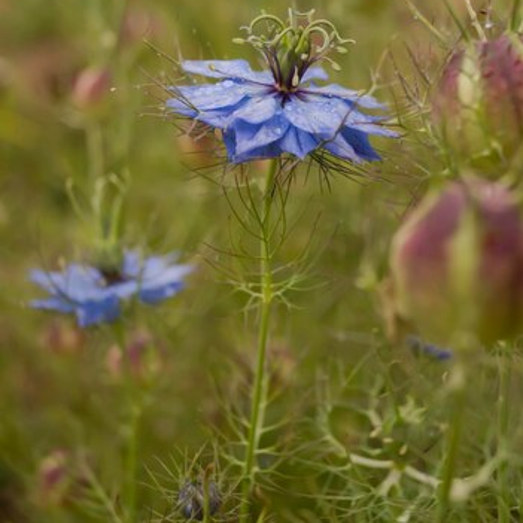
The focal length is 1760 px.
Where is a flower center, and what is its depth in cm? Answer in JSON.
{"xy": [294, 46], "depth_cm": 33.0}
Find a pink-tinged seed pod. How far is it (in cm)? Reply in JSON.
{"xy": [471, 267], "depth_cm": 24.5}
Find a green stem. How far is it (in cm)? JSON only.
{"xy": [262, 346], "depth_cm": 31.4}
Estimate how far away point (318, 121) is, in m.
0.314
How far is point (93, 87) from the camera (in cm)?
48.8
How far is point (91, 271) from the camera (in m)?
0.387
